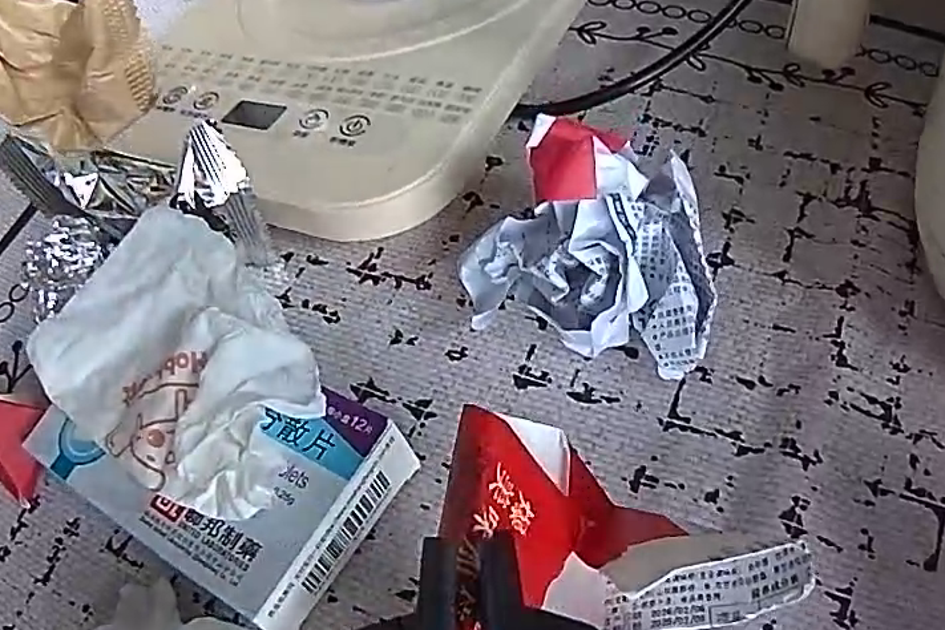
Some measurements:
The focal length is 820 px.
Quick check: the tissue seen at (173,354) wider than 29 mm?
[A] Yes [B] No
[A] Yes
Checking: how far is the tissue seen at (173,354) from my camera right now?
[A] 219 mm [B] 313 mm [C] 153 mm [D] 448 mm
[A] 219 mm
